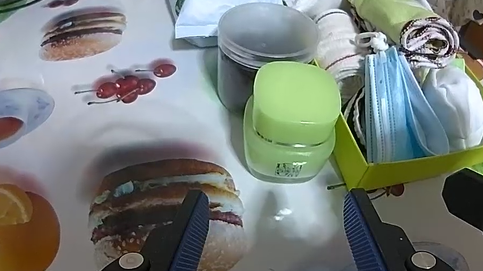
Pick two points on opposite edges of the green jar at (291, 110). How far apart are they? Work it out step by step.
True size: about 7.1 cm
Edge pixels: (281, 181), (299, 62)
Apparent size = sqrt((299 - 281)^2 + (181 - 62)^2) = 120 px
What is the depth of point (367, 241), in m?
0.09
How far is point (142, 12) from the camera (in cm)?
32.2
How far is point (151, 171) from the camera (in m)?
0.20
